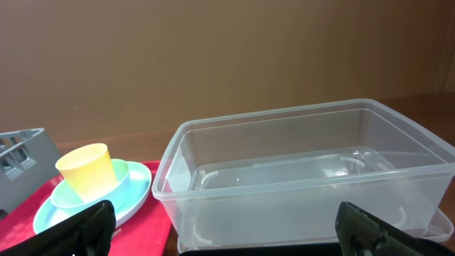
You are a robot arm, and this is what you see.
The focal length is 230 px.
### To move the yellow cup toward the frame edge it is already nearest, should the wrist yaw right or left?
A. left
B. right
B. right

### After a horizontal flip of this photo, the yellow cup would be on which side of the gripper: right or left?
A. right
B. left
A. right

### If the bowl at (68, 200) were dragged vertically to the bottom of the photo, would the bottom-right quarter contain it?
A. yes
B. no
B. no

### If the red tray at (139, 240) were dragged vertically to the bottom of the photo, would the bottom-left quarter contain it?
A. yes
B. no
A. yes

